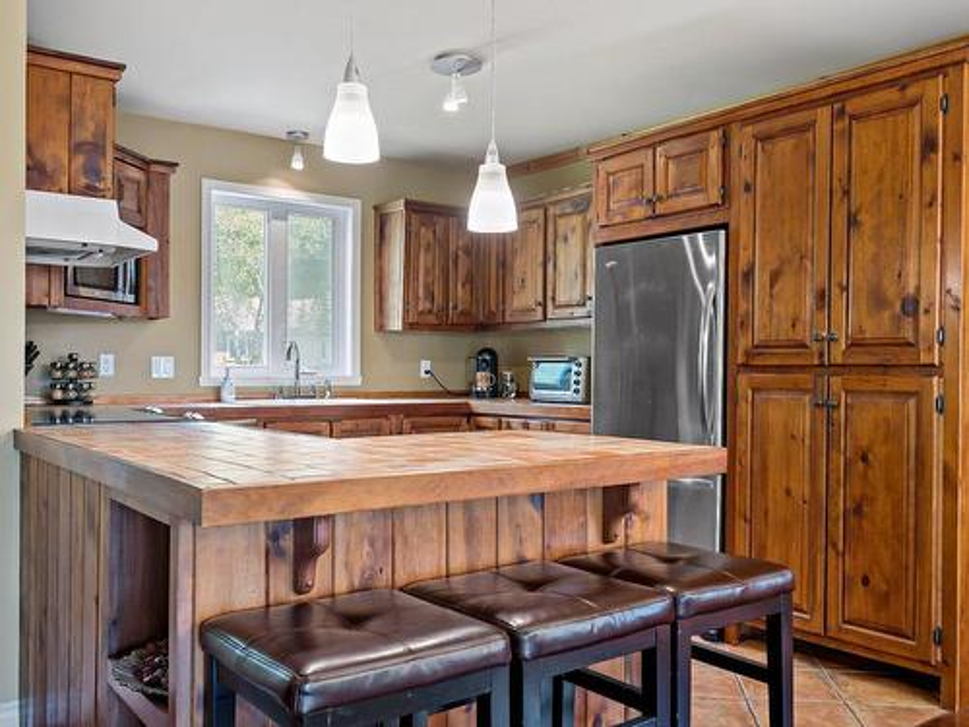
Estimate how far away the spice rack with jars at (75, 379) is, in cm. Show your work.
Edges: (72, 352), (72, 404)
Physical size ≈ 26.7 cm
Size in pixels = 404 − 352 = 52 px
Focal length ≈ 840 px
Depth = focal length × physical size ÷ size in pixels = 840 × 26.7 ÷ 52 = 431.3 cm
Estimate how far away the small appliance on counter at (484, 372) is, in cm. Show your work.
Edges: (486, 347), (485, 397)
Physical size ≈ 35.5 cm
Size in pixels = √((486 − 485)² + (397 − 347)²) = 50 px
Depth = focal length × physical size ÷ size in pixels = 840 × 35.5 ÷ 50 = 596.4 cm
